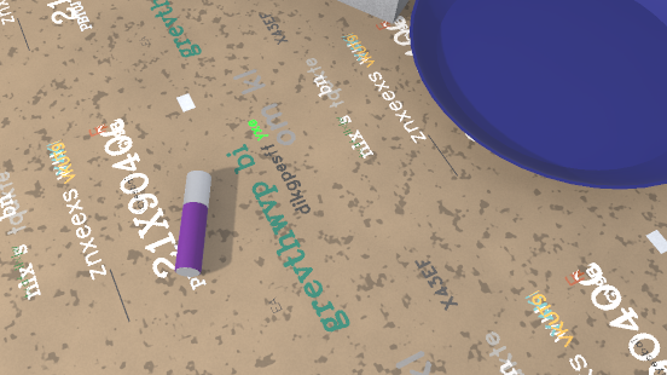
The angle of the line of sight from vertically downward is 30°.
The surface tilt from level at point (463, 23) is 0°.
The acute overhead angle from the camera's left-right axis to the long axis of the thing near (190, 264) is 90°.
